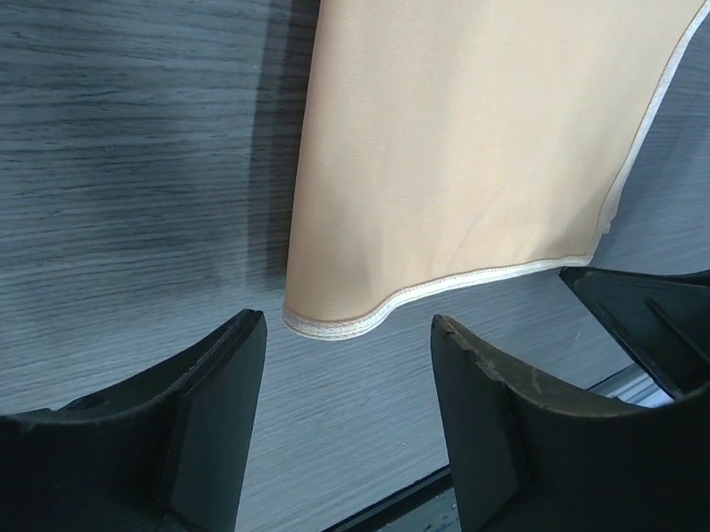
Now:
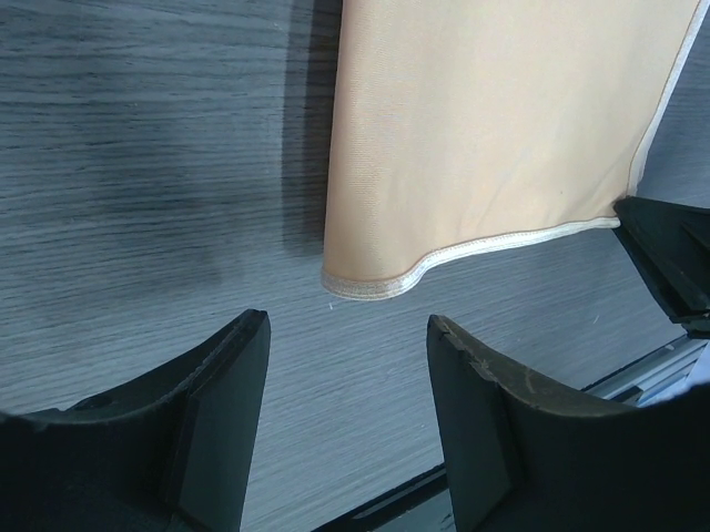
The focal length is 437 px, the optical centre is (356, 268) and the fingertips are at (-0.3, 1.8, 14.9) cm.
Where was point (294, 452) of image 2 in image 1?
[274, 474]
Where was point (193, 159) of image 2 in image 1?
[170, 199]
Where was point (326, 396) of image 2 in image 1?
[306, 419]
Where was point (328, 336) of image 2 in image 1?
[309, 362]
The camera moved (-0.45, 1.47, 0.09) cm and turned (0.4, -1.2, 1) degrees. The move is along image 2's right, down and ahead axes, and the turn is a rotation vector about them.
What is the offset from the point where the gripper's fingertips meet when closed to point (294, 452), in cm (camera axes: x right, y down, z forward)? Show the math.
Same point in image 1: (274, 474)
Lens distortion: small
Without the rotation = (274, 474) rotated by (-0.4, 1.2, -1) degrees = (287, 478)
Shift in y = 478 - 452 = 26 px
Pixels from centre = 478 - 268 = 210 px
Depth = (focal length * move down - pixels from centre * move ahead) / shift = (437 * 1.47 - 210 * 0.09) / 26 = (642.39 - 18.9) / 26 = 623.49 / 26 = 24.0 cm
Right of the camera = (x - centre x) * depth / focal length = (294 - 356) * 24.0 / 437 = -3.4 cm
Down from the camera = (y - centre y) * depth / focal length = (452 - 268) * 24.0 / 437 = 10.1 cm
Offset = (right, down, depth) - fingertips = (-3.4, 10.1, 24.0) - (-0.3, 1.8, 14.9) = (-3.1, 8.3, 9.1) cm
Would closing now pinch that exact spot? no
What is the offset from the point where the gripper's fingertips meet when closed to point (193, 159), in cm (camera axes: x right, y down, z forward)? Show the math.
Same point in image 1: (170, 199)
Lens distortion: small
Without the rotation = (170, 199) rotated by (-0.4, 1.2, -1) degrees = (180, 206)
Shift in y = 206 - 159 = 47 px
Pixels from centre = 206 - 268 = -62 px
Depth = (focal length * move down - pixels from centre * move ahead) / shift = (437 * 1.47 - (-62) * 0.09) / 47 = (642.39 - (-5.58)) / 47 = 647.97 / 47 = 13.8 cm
Right of the camera = (x - centre x) * depth / focal length = (193 - 356) * 13.8 / 437 = -5.1 cm
Down from the camera = (y - centre y) * depth / focal length = (159 - 268) * 13.8 / 437 = -3.4 cm
Offset = (right, down, depth) - fingertips = (-5.1, -3.4, 13.8) - (-0.3, 1.8, 14.9) = (-4.8, -5.2, -1.1) cm
Would closing now pinch that exact spot? no
